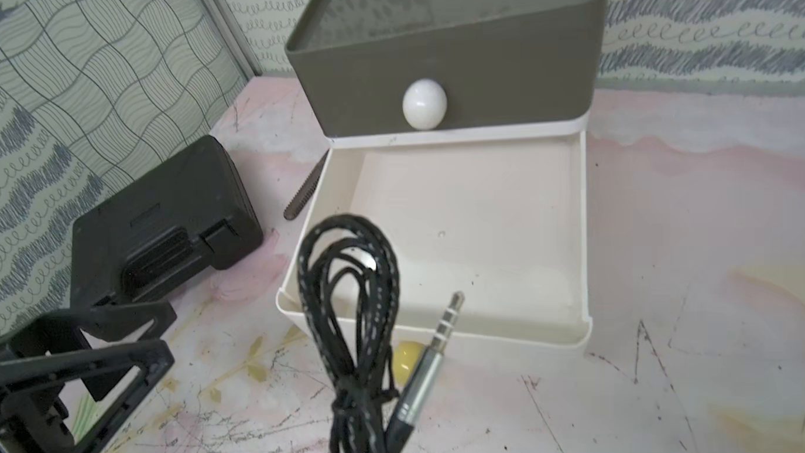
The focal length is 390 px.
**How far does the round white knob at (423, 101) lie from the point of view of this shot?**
0.249 meters.

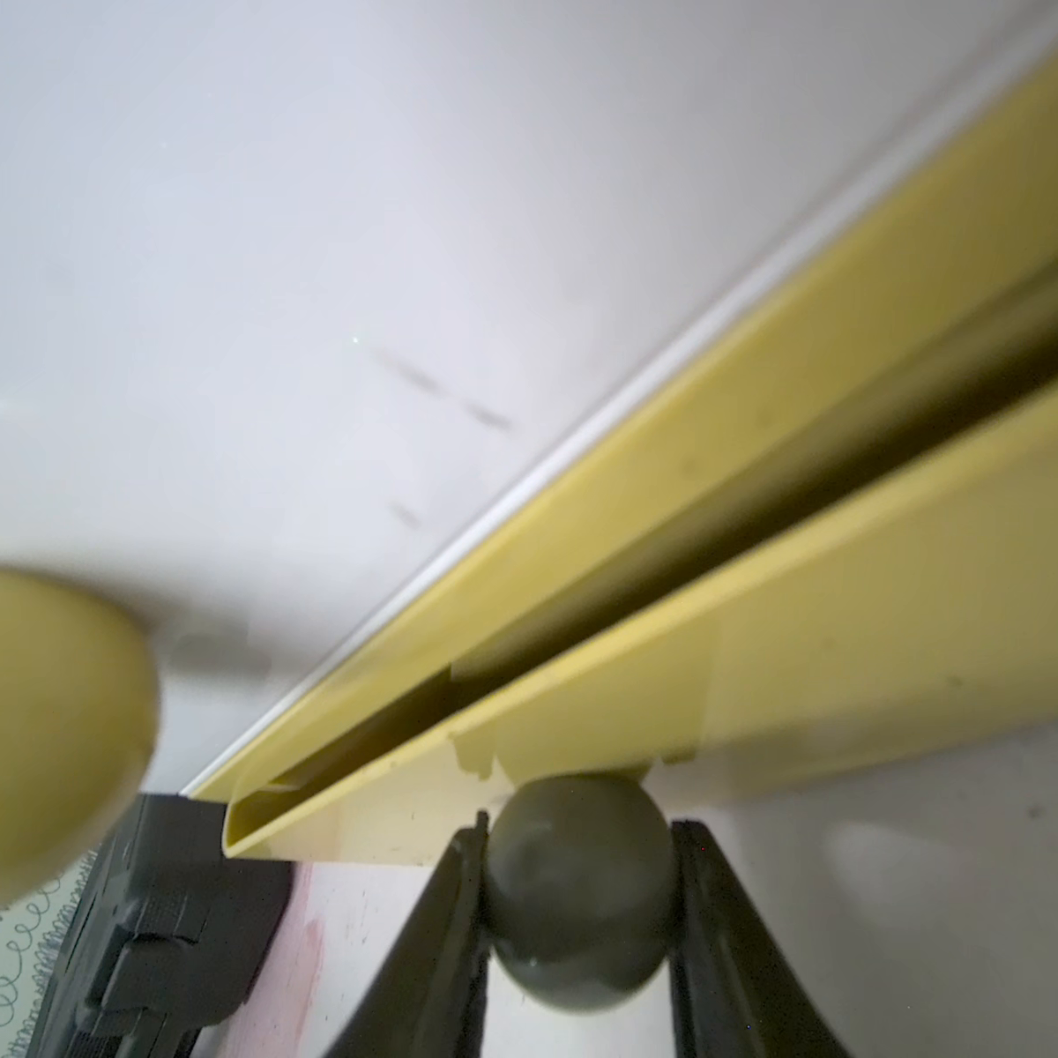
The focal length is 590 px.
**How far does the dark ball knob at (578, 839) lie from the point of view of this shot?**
0.079 meters.

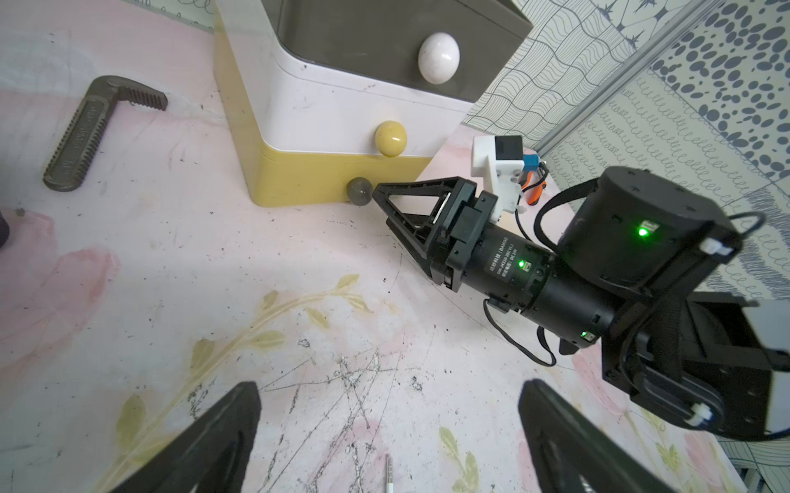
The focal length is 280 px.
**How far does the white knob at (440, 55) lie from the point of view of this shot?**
0.186 meters.

